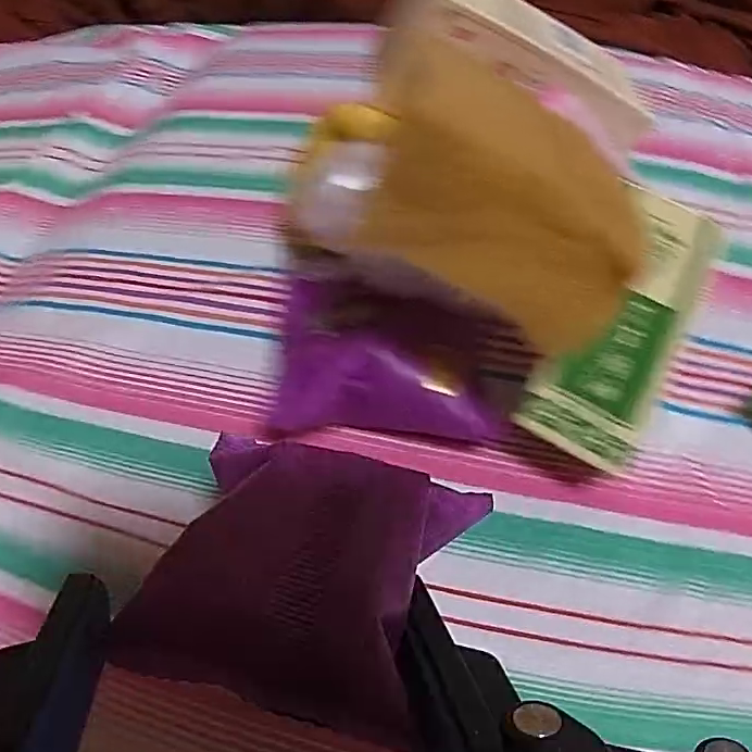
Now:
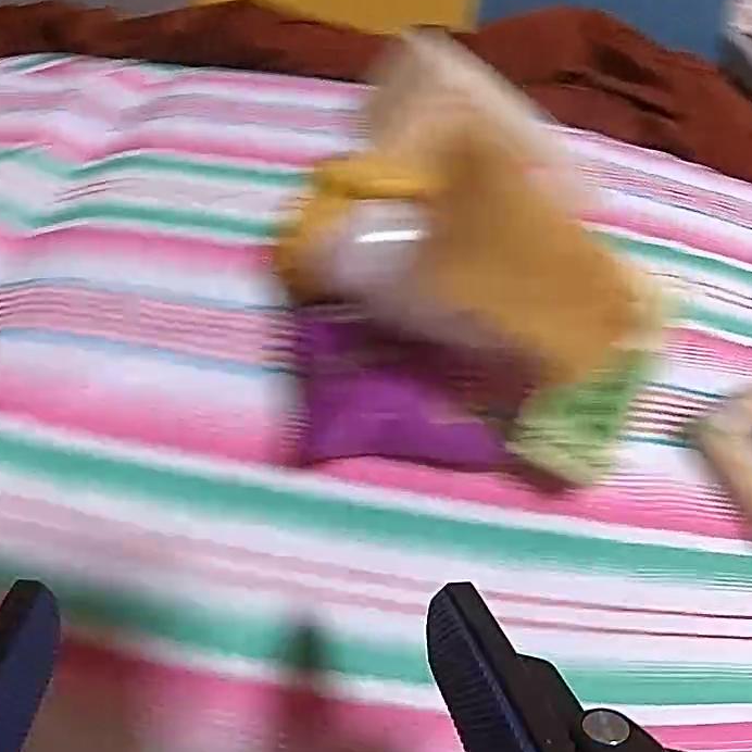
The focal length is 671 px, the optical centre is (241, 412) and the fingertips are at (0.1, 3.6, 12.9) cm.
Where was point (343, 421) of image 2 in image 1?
[314, 389]
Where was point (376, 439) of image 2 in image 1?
[345, 409]
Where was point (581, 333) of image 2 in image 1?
[574, 290]
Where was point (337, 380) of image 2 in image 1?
[312, 345]
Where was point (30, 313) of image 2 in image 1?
[54, 285]
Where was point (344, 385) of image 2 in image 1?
[320, 349]
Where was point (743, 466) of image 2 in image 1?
out of view
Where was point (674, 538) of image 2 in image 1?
[714, 539]
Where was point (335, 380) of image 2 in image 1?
[310, 345]
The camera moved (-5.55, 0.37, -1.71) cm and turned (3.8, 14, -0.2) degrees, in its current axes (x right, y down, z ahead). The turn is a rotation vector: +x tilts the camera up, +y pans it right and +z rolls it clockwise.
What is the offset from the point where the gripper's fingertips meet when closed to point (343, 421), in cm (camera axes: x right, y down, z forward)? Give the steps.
In image 1: (314, 389)
Lens distortion: small
Corrected for the turn = (314, 389) rotated by (-3.8, -14, 0.2) degrees = (149, 434)
Disparity in x = 149 - 343 = -194 px
Pixels from centre = 149 - 241 = -92 px
Depth = (focal length · move right - pixels from centre · move ahead) / disparity = (671 · (-5.55) - (-92) · (-1.71)) / (-194) = (-3724.05 - 157.32) / (-194) = -3881.37 / (-194) = 20.0 cm
Right of the camera = (x - centre x) · depth / focal length = (343 - 241) · 20.0 / 671 = 3.0 cm
Down from the camera = (y - centre y) · depth / focal length = (421 - 412) · 20.0 / 671 = 0.3 cm
Offset = (right, down, depth) - fingertips = (3.0, 0.3, 20.0) - (0.1, 3.6, 12.9) = (2.9, -3.3, 7.1) cm
Is that point where the fingertips would close? no
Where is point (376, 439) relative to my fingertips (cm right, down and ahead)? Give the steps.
In image 1: (345, 409)
Lens distortion: small
Corrected for the turn = (345, 409) rotated by (-3.8, -14, 0.2) degrees = (180, 454)
Disparity in x = 180 - 376 = -196 px
Pixels from centre = 180 - 241 = -61 px
Depth = (focal length · move right - pixels from centre · move ahead) / disparity = (671 · (-5.55) - (-61) · (-1.71)) / (-196) = (-3724.05 - 104.31) / (-196) = -3828.36 / (-196) = 19.5 cm
Right of the camera = (x - centre x) · depth / focal length = (376 - 241) · 19.5 / 671 = 3.9 cm
Down from the camera = (y - centre y) · depth / focal length = (439 - 412) · 19.5 / 671 = 0.8 cm
Offset = (right, down, depth) - fingertips = (3.9, 0.8, 19.5) - (0.1, 3.6, 12.9) = (3.8, -2.8, 6.6) cm
Is that point where the fingertips would close? no
